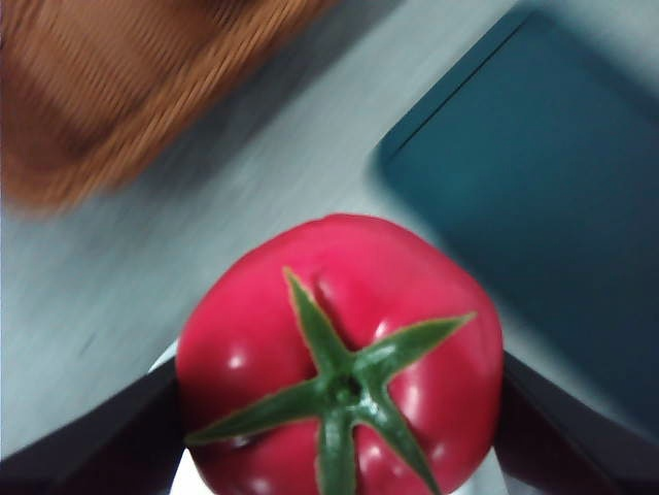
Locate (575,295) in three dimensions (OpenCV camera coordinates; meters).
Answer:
(0.131, 0.027, 0.257)

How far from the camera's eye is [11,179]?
0.776 ft

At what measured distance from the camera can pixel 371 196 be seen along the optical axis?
28.0 cm

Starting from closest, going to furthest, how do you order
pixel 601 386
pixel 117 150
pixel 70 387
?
pixel 117 150 → pixel 601 386 → pixel 70 387

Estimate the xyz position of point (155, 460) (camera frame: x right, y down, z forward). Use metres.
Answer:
(-0.037, 0.044, 0.095)

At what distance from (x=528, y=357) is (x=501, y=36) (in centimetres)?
19.2

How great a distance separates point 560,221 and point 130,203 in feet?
0.846

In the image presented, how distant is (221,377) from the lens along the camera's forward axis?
87mm

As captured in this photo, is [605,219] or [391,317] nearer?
[391,317]

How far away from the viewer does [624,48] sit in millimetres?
282

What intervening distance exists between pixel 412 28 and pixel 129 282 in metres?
0.237

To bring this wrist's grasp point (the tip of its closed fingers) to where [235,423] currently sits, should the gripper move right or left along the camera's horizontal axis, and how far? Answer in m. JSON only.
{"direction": "left", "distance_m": 0.019}

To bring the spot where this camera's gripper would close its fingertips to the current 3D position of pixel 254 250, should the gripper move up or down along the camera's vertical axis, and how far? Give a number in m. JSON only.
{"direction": "up", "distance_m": 0.029}

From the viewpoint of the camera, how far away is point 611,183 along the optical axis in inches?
10.54

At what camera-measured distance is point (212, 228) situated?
284 mm

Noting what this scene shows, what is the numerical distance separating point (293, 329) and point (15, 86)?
1.050ft

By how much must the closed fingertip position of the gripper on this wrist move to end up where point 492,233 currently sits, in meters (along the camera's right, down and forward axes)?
(0.088, -0.037, 0.143)

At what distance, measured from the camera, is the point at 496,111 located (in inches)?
11.04

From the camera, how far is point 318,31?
0.992ft

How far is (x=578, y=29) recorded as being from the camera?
0.286 m

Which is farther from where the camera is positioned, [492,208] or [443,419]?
[492,208]

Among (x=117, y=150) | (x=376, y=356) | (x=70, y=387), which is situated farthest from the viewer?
(x=70, y=387)

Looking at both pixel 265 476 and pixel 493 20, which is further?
pixel 493 20

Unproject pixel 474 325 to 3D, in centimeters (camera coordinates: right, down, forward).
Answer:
(2.6, 1.5, 8.9)

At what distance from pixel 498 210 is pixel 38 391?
0.288 metres

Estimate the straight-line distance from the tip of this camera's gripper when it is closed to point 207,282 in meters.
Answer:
0.174

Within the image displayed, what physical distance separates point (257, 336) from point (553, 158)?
24.4cm
